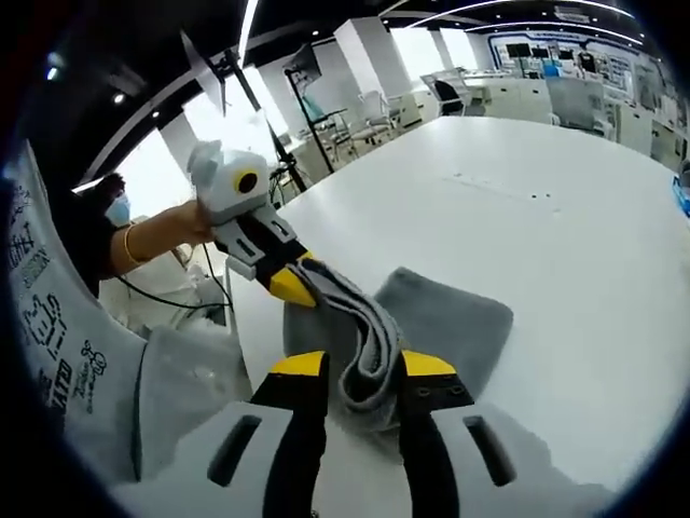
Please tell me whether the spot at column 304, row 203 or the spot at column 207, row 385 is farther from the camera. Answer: spot at column 304, row 203
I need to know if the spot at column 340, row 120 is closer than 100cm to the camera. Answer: no
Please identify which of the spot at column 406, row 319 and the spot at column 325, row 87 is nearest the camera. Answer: spot at column 406, row 319
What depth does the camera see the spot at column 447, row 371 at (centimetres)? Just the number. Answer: 8
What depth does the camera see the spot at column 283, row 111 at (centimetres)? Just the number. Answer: 393
